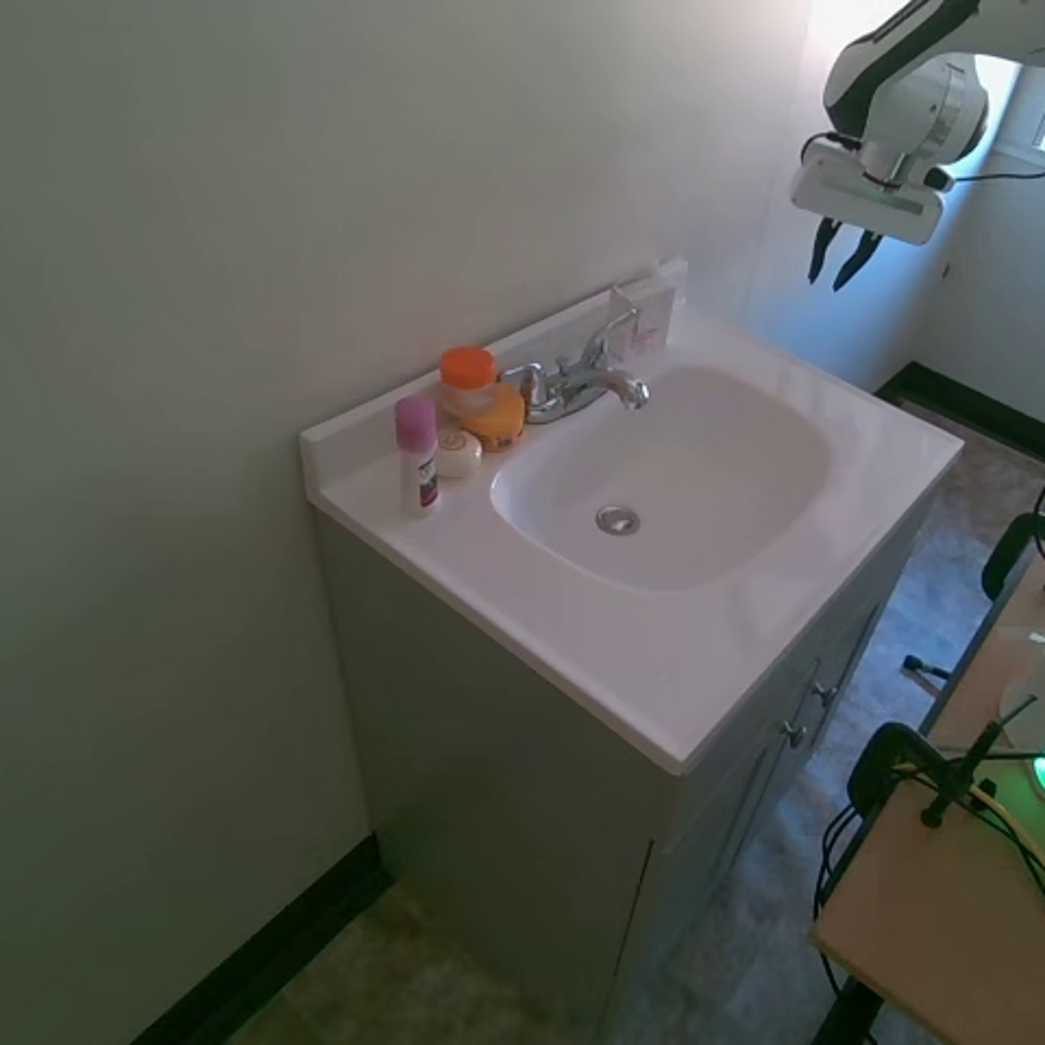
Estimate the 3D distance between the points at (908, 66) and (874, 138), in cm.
11.0
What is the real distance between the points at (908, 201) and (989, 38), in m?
0.35
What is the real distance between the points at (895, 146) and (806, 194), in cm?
16.4
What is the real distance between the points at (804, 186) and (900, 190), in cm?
12.0
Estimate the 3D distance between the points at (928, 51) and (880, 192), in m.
0.29
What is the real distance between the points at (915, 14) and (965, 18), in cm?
6.8
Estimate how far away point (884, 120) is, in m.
0.91
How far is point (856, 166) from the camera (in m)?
1.06
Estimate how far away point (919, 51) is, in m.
0.80
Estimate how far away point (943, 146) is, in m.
0.93
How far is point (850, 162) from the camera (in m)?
1.06
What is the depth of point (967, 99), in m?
0.90
